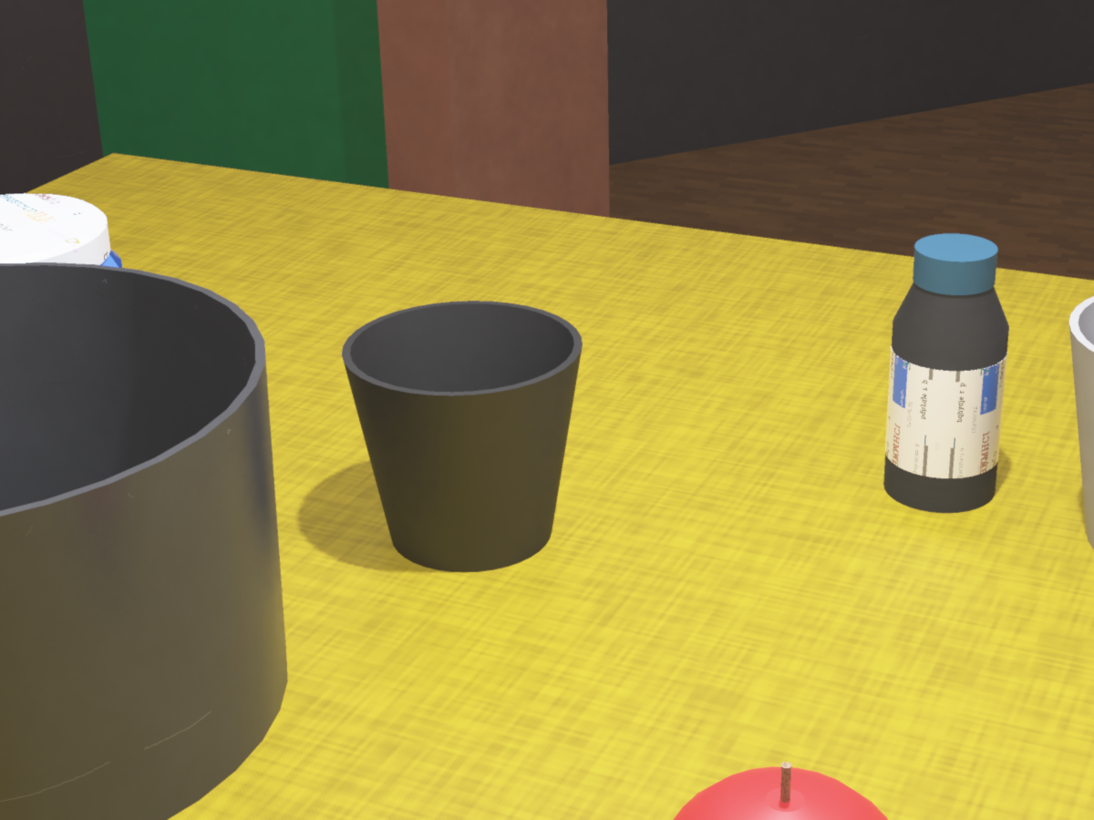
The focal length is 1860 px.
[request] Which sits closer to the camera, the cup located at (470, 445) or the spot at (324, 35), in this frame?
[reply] cup located at (470, 445)
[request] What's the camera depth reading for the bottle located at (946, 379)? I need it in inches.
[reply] 27.0
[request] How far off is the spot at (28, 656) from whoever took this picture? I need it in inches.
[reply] 19.7
